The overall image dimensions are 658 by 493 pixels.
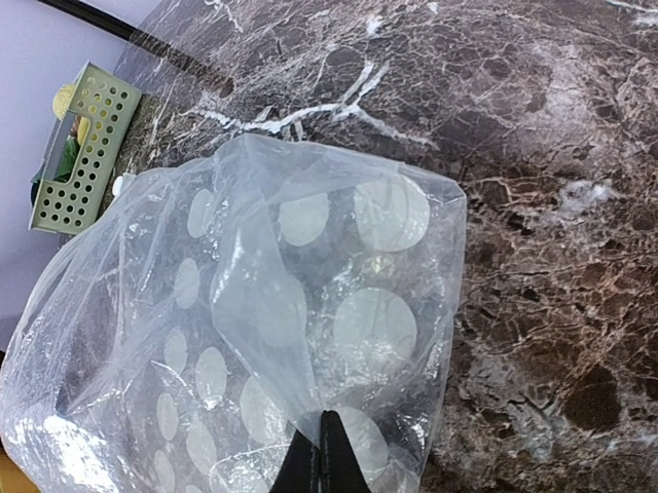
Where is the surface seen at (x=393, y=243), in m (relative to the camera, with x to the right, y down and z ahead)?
(0.024, -0.001, 0.114)

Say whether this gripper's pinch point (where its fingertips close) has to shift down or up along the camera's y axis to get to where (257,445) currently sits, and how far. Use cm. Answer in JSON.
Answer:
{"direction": "down", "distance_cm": 3.0}

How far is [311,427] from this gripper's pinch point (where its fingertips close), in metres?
0.015

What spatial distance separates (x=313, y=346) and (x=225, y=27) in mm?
269

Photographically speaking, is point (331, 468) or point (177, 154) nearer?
point (331, 468)

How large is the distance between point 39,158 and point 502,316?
0.849m

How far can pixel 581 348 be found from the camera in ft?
0.233

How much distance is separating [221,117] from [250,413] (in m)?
0.174

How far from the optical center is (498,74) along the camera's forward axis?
9.9 cm

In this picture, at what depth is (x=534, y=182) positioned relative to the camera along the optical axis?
8.8 centimetres

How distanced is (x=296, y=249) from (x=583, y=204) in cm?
10.3

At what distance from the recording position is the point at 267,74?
18.8 cm

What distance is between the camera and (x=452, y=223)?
4.03 inches

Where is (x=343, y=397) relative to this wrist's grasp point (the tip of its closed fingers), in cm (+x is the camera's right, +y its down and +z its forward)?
(0.8, -0.2, 1.6)

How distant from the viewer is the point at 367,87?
0.446 ft

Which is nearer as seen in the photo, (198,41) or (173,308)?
(173,308)

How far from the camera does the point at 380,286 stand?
114 mm

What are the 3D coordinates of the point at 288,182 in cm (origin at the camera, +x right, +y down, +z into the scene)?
(-1.4, -2.8, 15.1)

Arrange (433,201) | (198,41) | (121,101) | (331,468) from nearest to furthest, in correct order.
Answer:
(331,468), (433,201), (198,41), (121,101)

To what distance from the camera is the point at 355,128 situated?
136 mm

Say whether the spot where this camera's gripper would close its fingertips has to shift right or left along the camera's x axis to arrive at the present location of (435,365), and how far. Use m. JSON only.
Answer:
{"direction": "right", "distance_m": 0.034}

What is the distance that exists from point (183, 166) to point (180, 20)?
0.933ft

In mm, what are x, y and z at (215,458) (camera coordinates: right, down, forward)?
(-50, 101, 142)

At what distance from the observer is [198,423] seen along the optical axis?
0.508 feet

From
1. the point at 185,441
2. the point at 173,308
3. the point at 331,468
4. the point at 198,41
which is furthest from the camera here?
the point at 198,41

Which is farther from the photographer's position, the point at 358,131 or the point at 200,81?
the point at 200,81

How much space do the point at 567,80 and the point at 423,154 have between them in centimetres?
5.6
